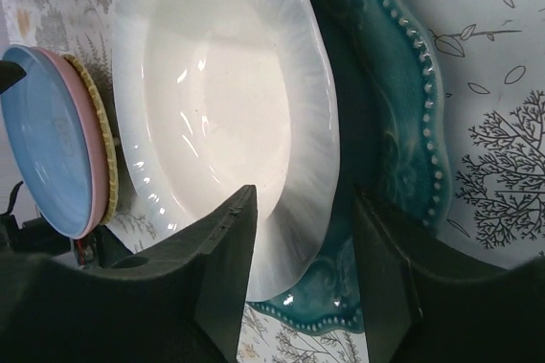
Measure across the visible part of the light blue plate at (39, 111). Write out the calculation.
True size: about 19.0 cm
Opposite edges: (18, 46), (76, 235)
Apparent size = sqrt((76 - 18)^2 + (235 - 46)^2) = 198 px
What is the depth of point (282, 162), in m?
0.175
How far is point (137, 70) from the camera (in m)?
0.220
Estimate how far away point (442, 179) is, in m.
0.118
